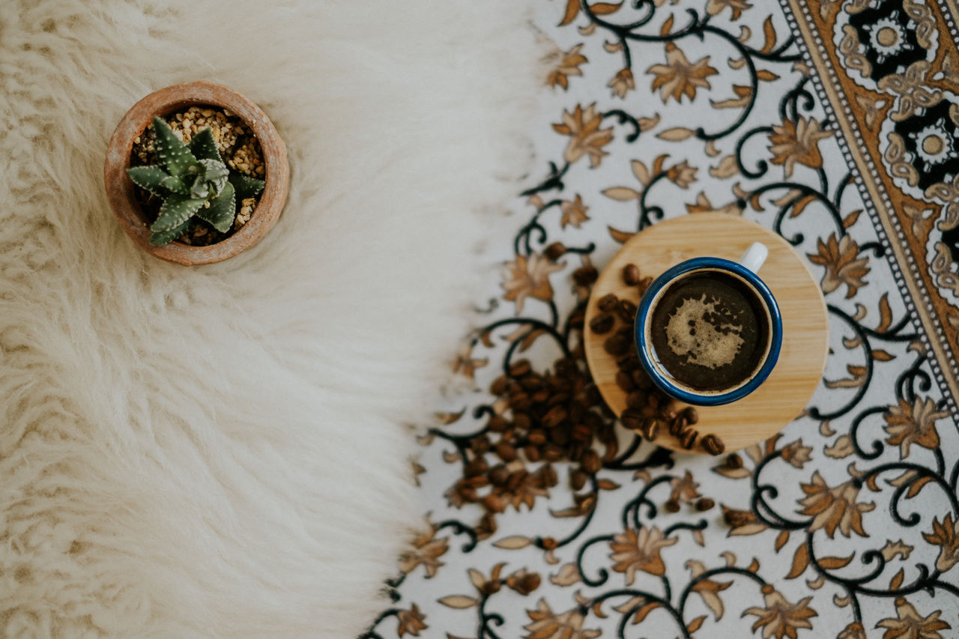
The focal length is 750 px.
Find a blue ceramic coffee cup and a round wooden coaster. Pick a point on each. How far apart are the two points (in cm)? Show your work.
Blue ceramic coffee cup: at (709, 329), depth ~ 35.7 cm
Round wooden coaster: at (781, 286), depth ~ 37.4 cm
Difference in the image plane ~ 4.7 cm
Depth difference = 37.4 - 35.7 = 1.7 cm
Total distance = sqrt(difference in the image plane**2 + depth difference**2) = sqrt(4.7**2 + 1.7**2) = 5.0 cm
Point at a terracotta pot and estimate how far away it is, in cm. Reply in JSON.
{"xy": [173, 105], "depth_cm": 33.8}
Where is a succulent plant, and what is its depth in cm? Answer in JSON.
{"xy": [191, 184], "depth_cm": 31.9}
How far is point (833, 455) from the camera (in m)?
0.41
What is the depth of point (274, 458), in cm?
38.5
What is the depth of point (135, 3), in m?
0.37
